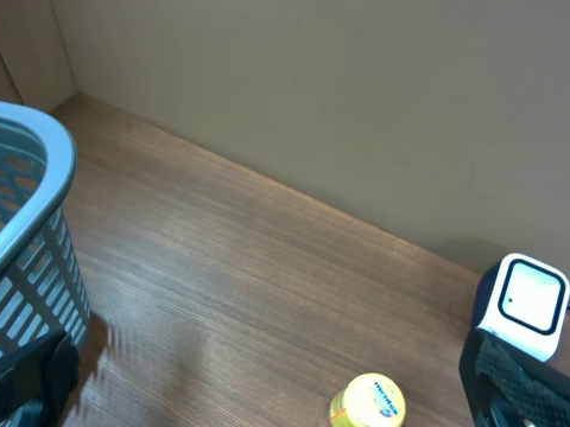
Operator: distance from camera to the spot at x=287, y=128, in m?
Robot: 0.584 meters
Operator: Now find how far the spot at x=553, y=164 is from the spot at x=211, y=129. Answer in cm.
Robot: 48.6 centimeters
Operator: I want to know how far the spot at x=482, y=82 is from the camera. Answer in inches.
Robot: 16.8 inches
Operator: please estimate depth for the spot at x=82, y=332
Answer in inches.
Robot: 16.6 inches
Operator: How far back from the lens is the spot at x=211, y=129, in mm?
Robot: 652 millimeters
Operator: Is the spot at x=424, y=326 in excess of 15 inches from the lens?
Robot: Yes
